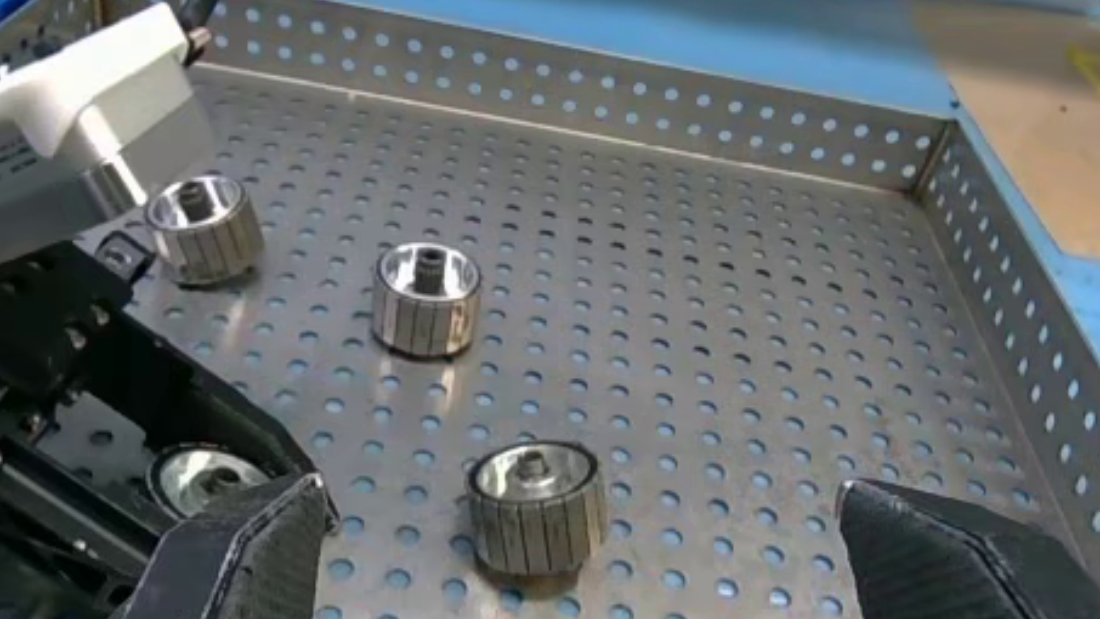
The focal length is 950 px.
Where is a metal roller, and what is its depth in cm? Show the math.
Location: (537, 493)
Endpoints: (469, 508), (605, 508)
Apparent span = 605 − 469 = 136 px
Real span ≈ 3.6 cm
Depth = focal length × real span ÷ apparent span = 950 × 3.6 ÷ 136 = 25.1 cm
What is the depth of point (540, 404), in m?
0.307
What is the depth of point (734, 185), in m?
0.434
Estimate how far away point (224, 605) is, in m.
0.074
